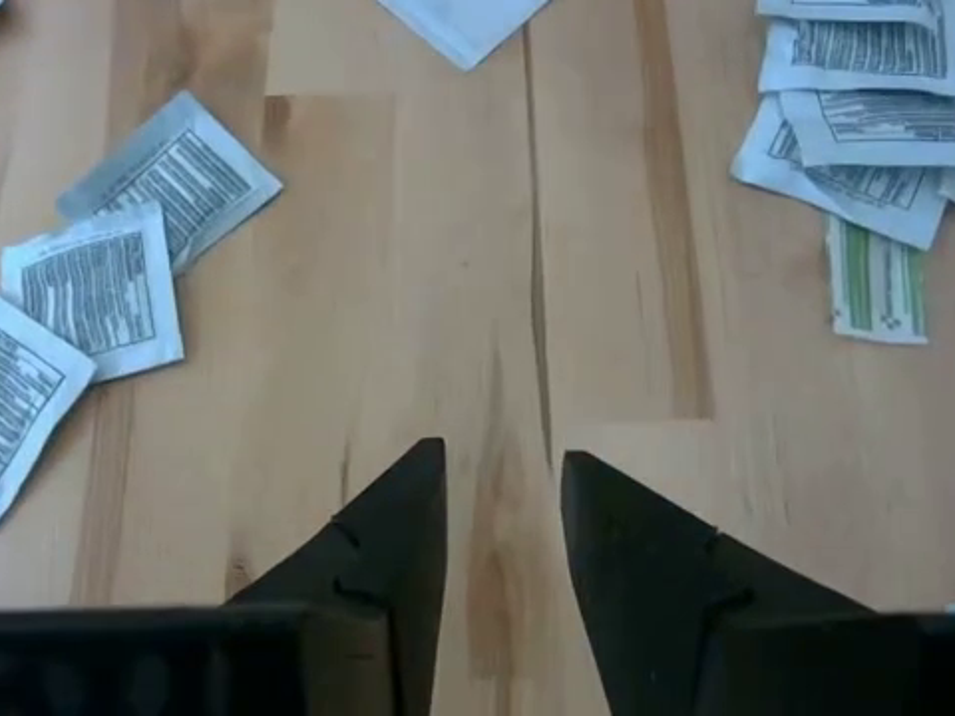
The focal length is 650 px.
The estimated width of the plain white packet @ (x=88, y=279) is 1.8 in.
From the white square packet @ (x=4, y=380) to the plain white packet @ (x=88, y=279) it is 1.5 in.
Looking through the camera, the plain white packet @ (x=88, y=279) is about 7.6 in away.
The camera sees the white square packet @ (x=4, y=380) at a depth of 7.4 in.
